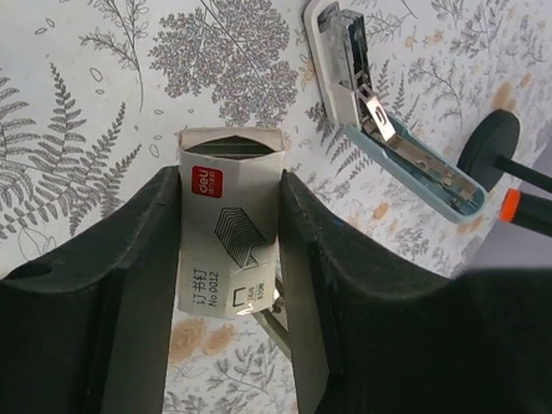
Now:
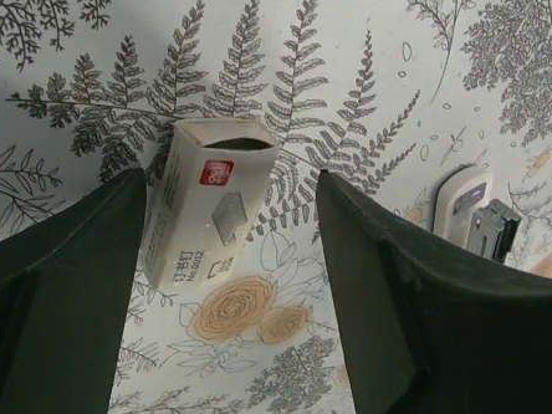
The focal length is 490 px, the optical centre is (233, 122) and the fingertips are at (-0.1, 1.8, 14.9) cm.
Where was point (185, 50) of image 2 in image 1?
out of view
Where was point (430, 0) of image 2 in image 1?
[101, 35]
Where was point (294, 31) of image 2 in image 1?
out of view
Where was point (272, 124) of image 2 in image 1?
out of view
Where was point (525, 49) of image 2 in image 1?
[216, 61]
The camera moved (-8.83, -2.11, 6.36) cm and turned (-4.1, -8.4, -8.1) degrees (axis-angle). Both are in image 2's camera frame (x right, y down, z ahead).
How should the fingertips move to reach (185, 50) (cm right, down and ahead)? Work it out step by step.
In image 1: out of view, so can't triangulate
Estimated depth ≈ 13.5 cm
Right of the camera = (x − centre x) × depth ÷ focal length = (185 − 233) × 13.5 ÷ 490 = -1.3 cm
Down from the camera = (y − centre y) × depth ÷ focal length = (50 − 122) × 13.5 ÷ 490 = -2.0 cm
Offset = (right, down, depth) − fingertips = (-1.3, -2.0, 13.5) − (-0.1, 1.8, 14.9) = (-1.2, -3.8, -1.4) cm
If I closed now, would that point be between the fingertips? no
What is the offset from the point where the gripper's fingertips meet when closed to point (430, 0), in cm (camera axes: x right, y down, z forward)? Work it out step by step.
In image 1: (101, 35)
Lens distortion: small
Without the rotation = (101, 35) rotated by (4.1, 8.4, 8.1) degrees = (190, -11)
Shift in x = 190 − 430 = -240 px
Pixels from centre = 190 − 233 = -43 px
Depth = (focal length × move right − pixels from centre × move ahead) ÷ shift = (490 × (-8.83) − (-43) × 6.36) ÷ (-240) = (-4326.7 − (-273.48)) ÷ (-240) = -4053.22 ÷ (-240) = 16.9 cm
Right of the camera = (x − centre x) × depth ÷ focal length = (430 − 233) × 16.9 ÷ 490 = 6.8 cm
Down from the camera = (y − centre y) × depth ÷ focal length = (0 − 122) × 16.9 ÷ 490 = -4.2 cm
Offset = (right, down, depth) − fingertips = (6.8, -4.2, 16.9) − (-0.1, 1.8, 14.9) = (6.9, -6.0, 2.0) cm
If I closed now, would that point be between the fingertips? no
